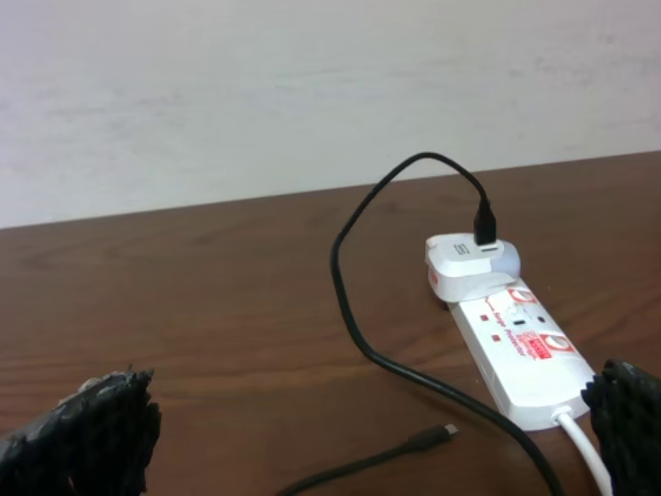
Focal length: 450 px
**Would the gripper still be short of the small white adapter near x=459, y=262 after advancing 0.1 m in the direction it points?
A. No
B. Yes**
B.

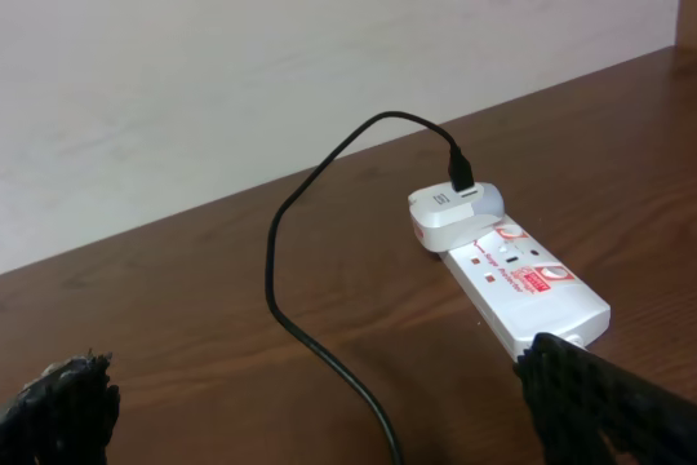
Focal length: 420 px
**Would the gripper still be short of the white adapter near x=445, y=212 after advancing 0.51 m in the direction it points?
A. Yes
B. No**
B.

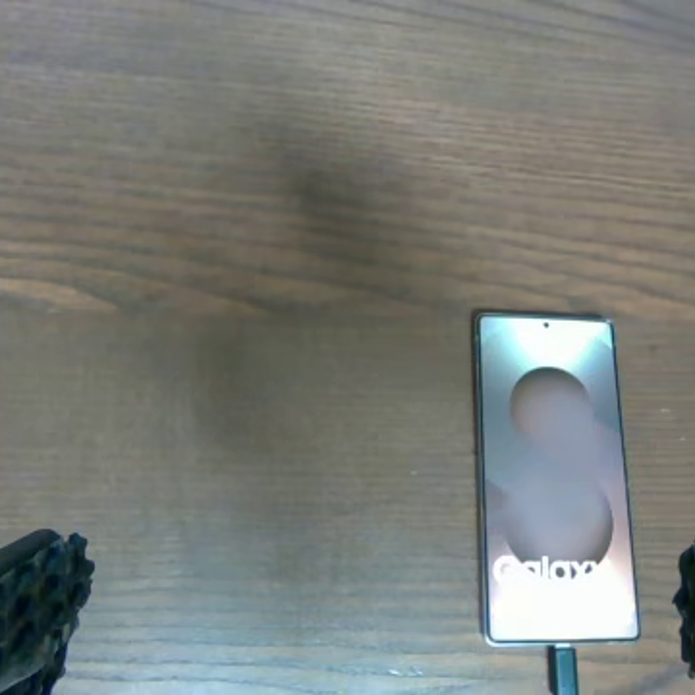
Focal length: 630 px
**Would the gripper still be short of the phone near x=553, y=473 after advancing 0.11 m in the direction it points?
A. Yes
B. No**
A.

